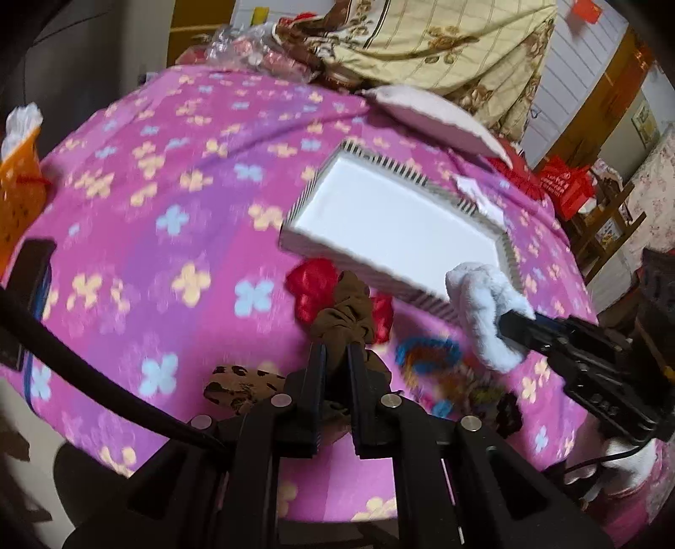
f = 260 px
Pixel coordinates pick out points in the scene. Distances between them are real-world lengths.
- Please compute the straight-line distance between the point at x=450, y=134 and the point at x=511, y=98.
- 25.5 in.
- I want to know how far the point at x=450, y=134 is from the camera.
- 21.3 in.
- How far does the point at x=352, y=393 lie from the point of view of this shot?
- 3.4 in.
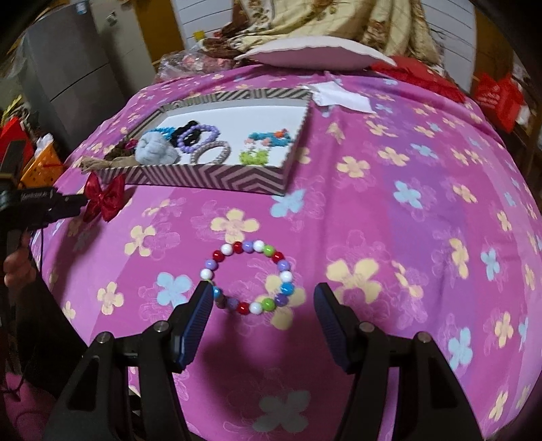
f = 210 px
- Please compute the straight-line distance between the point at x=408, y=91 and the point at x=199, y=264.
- 22.9 in.
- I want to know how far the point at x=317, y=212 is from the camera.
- 6.9 in.
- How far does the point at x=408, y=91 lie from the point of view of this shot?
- 12.8 in.
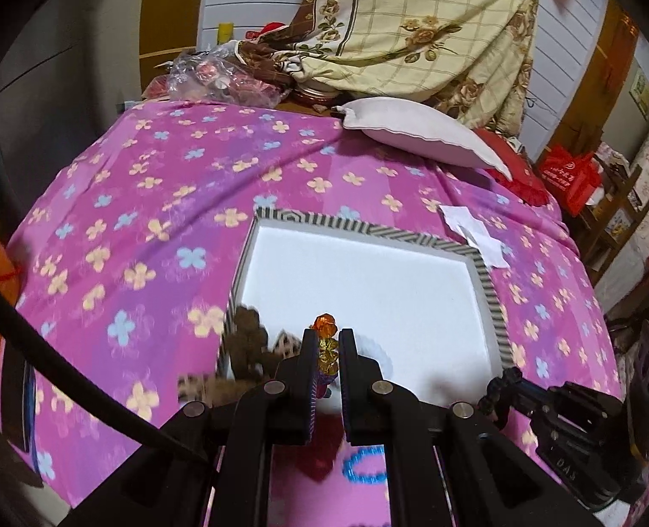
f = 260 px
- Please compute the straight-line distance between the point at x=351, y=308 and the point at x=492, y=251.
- 12.0 in.
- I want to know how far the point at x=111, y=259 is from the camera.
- 10.2 in.
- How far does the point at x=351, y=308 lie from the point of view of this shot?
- 11.7 in.
